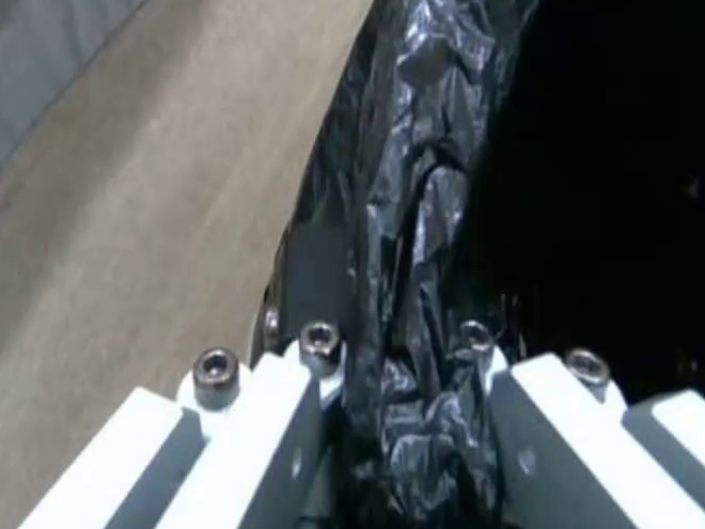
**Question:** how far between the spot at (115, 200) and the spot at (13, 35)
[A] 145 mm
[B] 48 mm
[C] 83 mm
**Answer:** [A] 145 mm

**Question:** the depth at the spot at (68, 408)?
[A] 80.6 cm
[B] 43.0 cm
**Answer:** [B] 43.0 cm

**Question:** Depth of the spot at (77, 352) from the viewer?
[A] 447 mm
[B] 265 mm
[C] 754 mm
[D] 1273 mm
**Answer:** [A] 447 mm

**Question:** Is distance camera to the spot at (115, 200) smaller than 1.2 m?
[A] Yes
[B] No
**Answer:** [A] Yes

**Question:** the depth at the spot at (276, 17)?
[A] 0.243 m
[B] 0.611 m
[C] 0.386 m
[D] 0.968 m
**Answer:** [B] 0.611 m

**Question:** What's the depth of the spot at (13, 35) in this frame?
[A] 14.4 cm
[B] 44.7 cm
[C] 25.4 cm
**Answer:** [B] 44.7 cm

